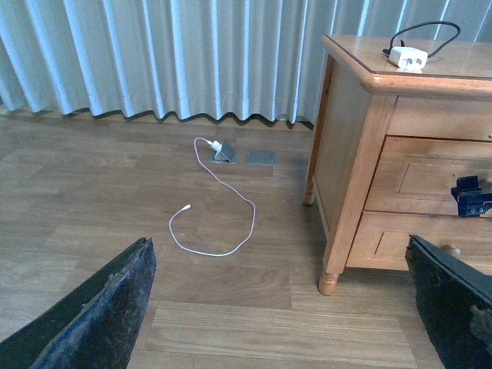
In this camera frame, is the charger @ 407,56 above or below where the gripper is pointing, i.e. should it move up or down?
Answer:
up
How far should the end effector advance along its axis to be level with the charger @ 407,56?
Answer:
38.7 centimetres
Operator question: is the charger @ 407,56 to the gripper's left in this view?
Answer:
no
